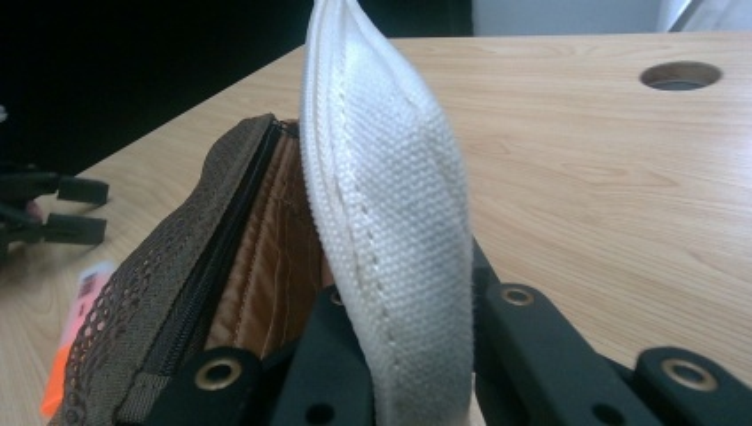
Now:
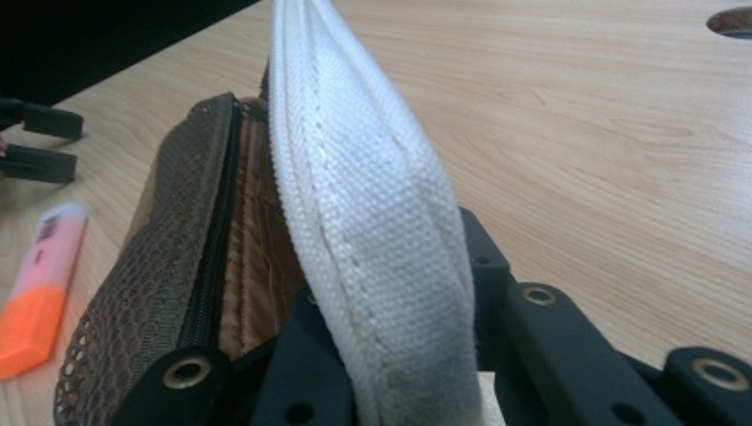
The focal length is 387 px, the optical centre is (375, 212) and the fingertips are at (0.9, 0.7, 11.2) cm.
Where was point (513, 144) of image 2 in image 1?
[483, 189]
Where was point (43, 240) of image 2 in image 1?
[84, 296]
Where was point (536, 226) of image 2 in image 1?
[502, 258]
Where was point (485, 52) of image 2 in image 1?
[458, 109]
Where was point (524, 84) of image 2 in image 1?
[491, 136]
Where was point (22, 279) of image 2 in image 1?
[68, 331]
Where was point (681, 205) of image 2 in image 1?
[618, 233]
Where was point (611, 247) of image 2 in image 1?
[562, 272]
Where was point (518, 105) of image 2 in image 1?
[487, 155]
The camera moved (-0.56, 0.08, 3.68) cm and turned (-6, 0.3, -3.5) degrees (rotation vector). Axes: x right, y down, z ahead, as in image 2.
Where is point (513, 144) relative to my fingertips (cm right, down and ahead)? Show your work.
Same point in image 1: (483, 189)
Lens distortion: small
With the camera's turn undone = (483, 189) rotated by (6, -0.3, 3.5) degrees = (484, 155)
Shift in x = 484 - 513 = -29 px
Pixels from centre = 484 - 375 = 109 px
Depth = (focal length × move right - pixels from centre × move ahead) / shift = (387 × (-0.56) - 109 × 3.68) / (-29) = (-216.72 - 401.12) / (-29) = -617.84 / (-29) = 21.3 cm
Right of the camera = (x - centre x) × depth / focal length = (513 - 375) × 21.3 / 387 = 7.6 cm
Down from the camera = (y - centre y) × depth / focal length = (144 - 212) × 21.3 / 387 = -3.7 cm
From the fingertips = (right, down, depth) - fingertips = (7.6, -3.7, 21.3) - (0.9, 0.7, 11.2) = (6.7, -4.4, 10.1) cm
Would the fingertips close on that exact spot? no
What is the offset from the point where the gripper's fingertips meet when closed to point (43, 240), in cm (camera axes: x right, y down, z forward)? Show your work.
Same point in image 1: (84, 296)
Lens distortion: small
With the camera's turn undone = (84, 296) rotated by (6, -0.3, 3.5) degrees = (82, 237)
Shift in x = 82 - 43 = 39 px
Pixels from centre = 82 - 375 = -293 px
Depth = (focal length × move right - pixels from centre × move ahead) / shift = (387 × (-0.56) - (-293) × 3.68) / 39 = (-216.72 - (-1078.24)) / 39 = 861.52 / 39 = 22.1 cm
Right of the camera ≈ -19.2 cm
Down from the camera ≈ 1.6 cm
From the fingertips = (right, down, depth) - fingertips = (-19.2, 1.6, 22.1) - (0.9, 0.7, 11.2) = (-20.1, 0.9, 10.9) cm
Would the fingertips close on that exact spot? no
